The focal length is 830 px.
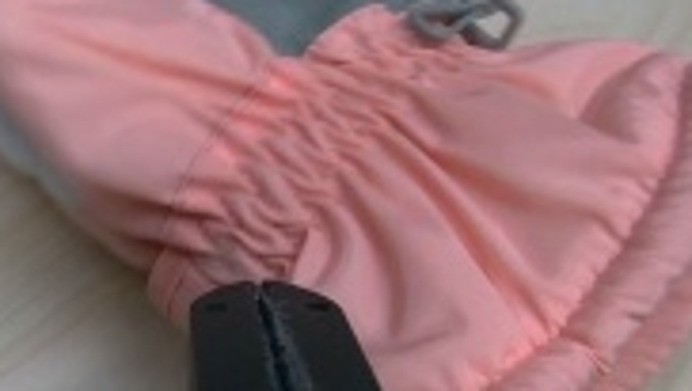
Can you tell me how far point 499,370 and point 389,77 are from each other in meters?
0.054

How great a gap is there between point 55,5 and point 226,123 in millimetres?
36

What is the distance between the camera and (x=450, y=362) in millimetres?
114

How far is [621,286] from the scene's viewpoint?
12.9 cm

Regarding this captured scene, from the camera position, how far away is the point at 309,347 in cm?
8.8

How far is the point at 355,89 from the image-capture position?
0.464 ft

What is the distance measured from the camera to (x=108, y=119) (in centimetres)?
12.8

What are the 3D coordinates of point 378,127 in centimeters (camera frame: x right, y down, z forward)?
(0.4, -1.1, 13.7)

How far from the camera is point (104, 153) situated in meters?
0.126

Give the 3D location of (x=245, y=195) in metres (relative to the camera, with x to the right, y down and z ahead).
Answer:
(-0.016, 0.000, 0.126)

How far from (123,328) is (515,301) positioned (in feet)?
0.223

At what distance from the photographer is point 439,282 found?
120 mm

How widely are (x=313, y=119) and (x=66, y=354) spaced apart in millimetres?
60

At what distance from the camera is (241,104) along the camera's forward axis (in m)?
0.134

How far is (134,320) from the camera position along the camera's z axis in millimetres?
147

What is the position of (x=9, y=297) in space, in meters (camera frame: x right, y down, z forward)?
(-0.062, 0.019, 0.144)

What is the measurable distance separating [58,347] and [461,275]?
0.234ft
